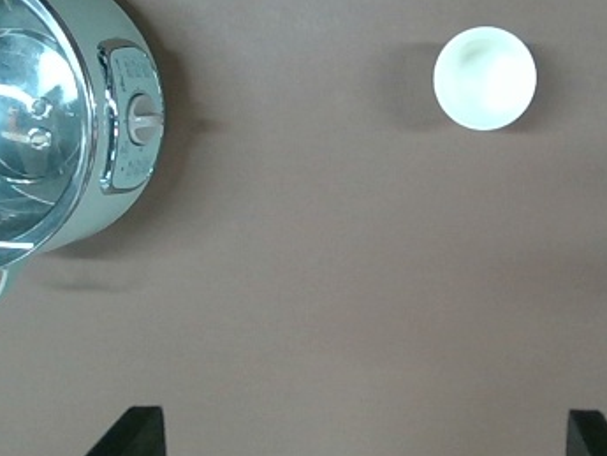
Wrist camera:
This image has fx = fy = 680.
### Do you think point (183,412) or point (544,213) is closer to the camera?
(a) point (544,213) (b) point (183,412)
(a) point (544,213)

### How far is point (162,4) to point (197,361)?
(a) 0.337 metres (b) 0.107 metres (c) 0.230 metres (d) 0.157 metres
(a) 0.337 metres

### depth from camera for point (590,88)
(a) 0.554 metres (b) 0.374 metres
(a) 0.554 metres

### How far are point (544,213) and point (111,351) from each other?
(a) 0.438 metres (b) 2.102 metres (c) 0.959 metres
(a) 0.438 metres

### Please determine how far apart point (183,412) and point (590,88) are.
(a) 0.245 metres (b) 1.000 metres (c) 0.495 metres (d) 0.121 metres
(c) 0.495 metres

### Let me know the depth of point (197,361).
(a) 0.418 metres (b) 0.692 metres
(b) 0.692 metres

